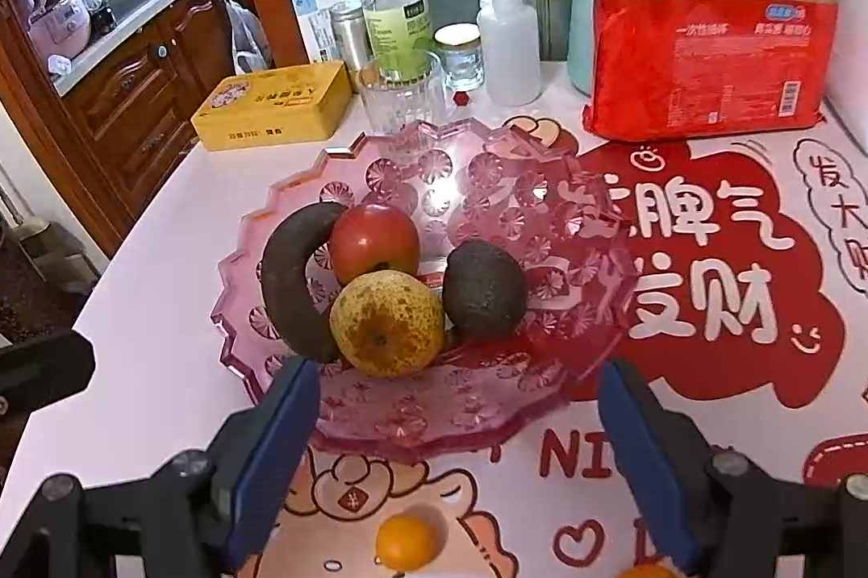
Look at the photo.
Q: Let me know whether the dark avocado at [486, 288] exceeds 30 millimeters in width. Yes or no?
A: yes
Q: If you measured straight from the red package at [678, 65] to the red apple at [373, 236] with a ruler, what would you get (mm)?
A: 302
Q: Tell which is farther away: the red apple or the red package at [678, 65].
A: red package
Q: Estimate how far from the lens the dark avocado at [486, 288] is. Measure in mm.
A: 301
